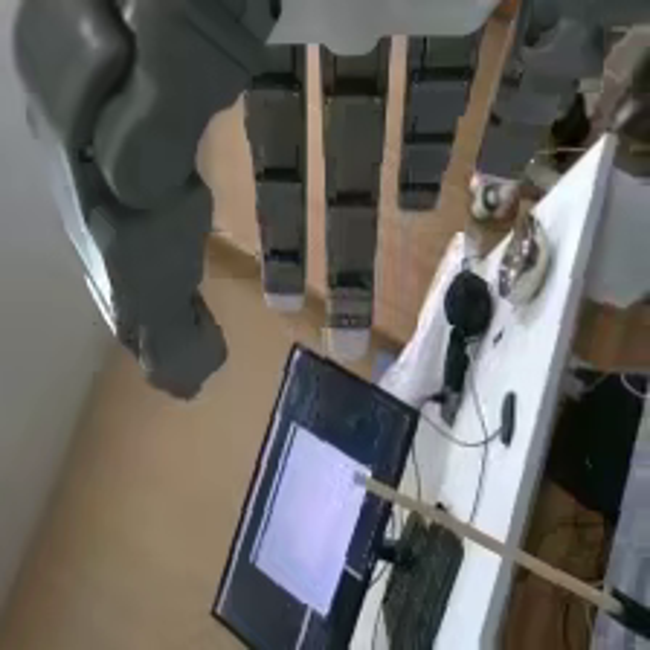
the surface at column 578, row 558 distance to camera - 141 cm
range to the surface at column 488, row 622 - 53 cm
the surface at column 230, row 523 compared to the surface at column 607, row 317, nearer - The surface at column 607, row 317
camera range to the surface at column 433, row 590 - 68 cm
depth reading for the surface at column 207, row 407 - 261 cm
